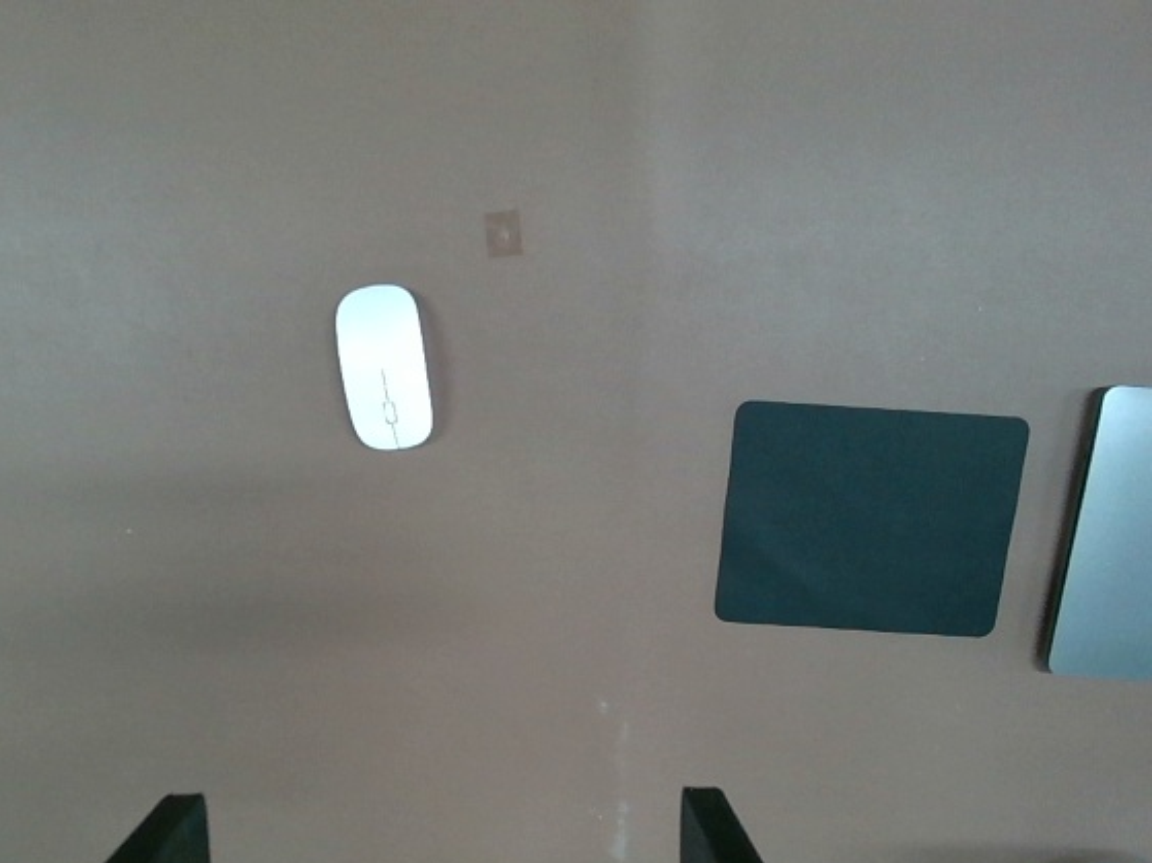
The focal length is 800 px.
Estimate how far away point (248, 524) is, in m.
0.587
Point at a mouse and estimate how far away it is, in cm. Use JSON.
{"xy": [380, 334], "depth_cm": 55.3}
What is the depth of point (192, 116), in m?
0.535
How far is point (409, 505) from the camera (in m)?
0.581
